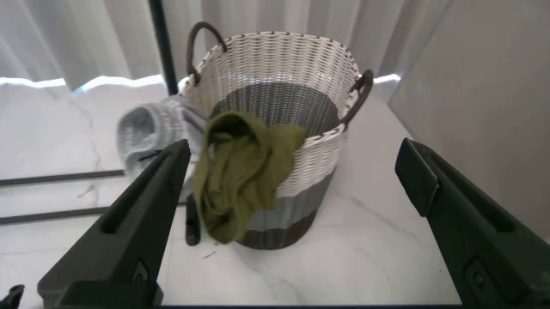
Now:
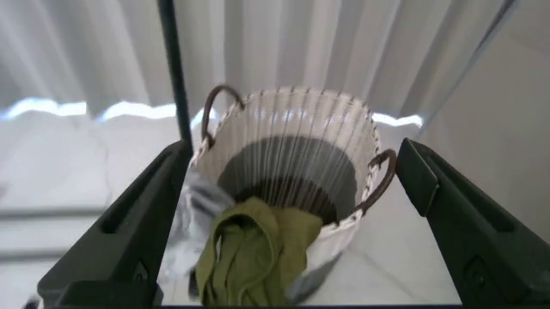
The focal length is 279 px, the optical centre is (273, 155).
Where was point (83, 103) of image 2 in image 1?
[61, 78]
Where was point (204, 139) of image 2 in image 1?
[190, 74]
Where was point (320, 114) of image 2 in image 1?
[301, 58]
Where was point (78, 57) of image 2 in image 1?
[50, 23]
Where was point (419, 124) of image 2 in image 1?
[397, 80]
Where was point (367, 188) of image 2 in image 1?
[347, 106]
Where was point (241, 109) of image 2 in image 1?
[224, 51]
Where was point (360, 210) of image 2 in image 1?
[342, 124]
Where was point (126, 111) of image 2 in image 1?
[107, 81]
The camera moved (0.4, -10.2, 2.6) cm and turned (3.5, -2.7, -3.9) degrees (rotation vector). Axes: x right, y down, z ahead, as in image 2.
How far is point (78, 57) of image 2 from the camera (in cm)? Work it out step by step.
In image 1: (50, 23)
Lens distortion: small
With the camera's turn undone = (50, 23) rotated by (-3.5, 2.7, 3.9) degrees = (85, 34)
Parallax in y = 34 − 57 = -23 px
Pixels from centre = 34 − 155 = -121 px
Depth = (focal length × move down − pixels from centre × move ahead) ÷ parallax = (279 × (-10.2) − (-121) × 2.6) ÷ (-23) = (-2845.8 − (-314.6)) ÷ (-23) = -2531.2 ÷ (-23) = 110.1 cm
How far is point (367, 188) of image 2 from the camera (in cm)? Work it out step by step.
In image 1: (347, 106)
Lens distortion: small
With the camera's turn undone = (347, 106) rotated by (-3.5, 2.7, 3.9) degrees = (363, 128)
Parallax in y = 128 − 188 = -60 px
Pixels from centre = 128 − 155 = -27 px
Depth = (focal length × move down − pixels from centre × move ahead) ÷ parallax = (279 × (-10.2) − (-27) × 2.6) ÷ (-60) = (-2845.8 − (-70.2)) ÷ (-60) = -2775.6 ÷ (-60) = 46.3 cm
